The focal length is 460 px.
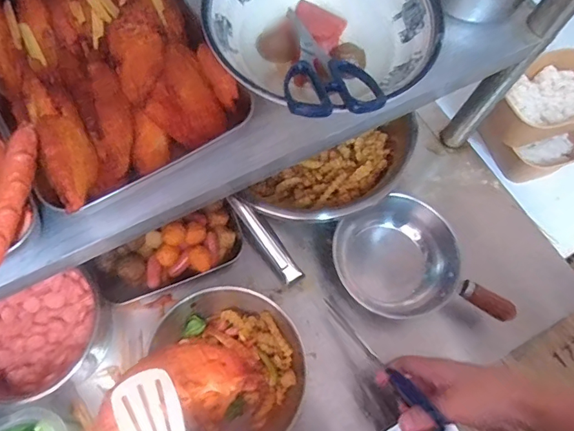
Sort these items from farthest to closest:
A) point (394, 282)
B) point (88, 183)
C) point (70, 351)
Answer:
1. point (394, 282)
2. point (70, 351)
3. point (88, 183)

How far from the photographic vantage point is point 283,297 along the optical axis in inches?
24.77

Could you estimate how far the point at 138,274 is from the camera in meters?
0.58

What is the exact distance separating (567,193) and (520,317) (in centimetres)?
25.5

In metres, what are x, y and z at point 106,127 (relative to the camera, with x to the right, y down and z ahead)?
(-0.153, -0.074, 0.374)

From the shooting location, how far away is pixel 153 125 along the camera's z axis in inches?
15.90

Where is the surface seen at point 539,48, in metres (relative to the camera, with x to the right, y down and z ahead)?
(0.278, -0.186, 0.517)

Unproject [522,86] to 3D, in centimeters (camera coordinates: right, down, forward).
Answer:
(35.9, -19.9, 71.7)

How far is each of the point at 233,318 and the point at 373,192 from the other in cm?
24.5

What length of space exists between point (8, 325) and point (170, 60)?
1.238 feet

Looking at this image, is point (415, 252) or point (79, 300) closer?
point (79, 300)

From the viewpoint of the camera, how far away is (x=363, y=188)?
0.64 meters

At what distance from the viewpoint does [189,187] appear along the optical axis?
43.2 cm

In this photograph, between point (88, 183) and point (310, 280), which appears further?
point (310, 280)

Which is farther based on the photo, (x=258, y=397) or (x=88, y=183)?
(x=258, y=397)

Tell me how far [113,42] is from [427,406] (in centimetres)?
44.9

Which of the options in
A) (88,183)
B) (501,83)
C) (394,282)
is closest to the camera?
(88,183)

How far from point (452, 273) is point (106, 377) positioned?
1.497 feet

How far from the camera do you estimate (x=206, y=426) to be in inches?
21.73

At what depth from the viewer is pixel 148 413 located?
32.8 cm

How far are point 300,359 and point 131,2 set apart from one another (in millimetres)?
425

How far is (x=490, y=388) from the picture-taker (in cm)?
46.1

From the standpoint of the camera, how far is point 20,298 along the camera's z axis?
1.757ft
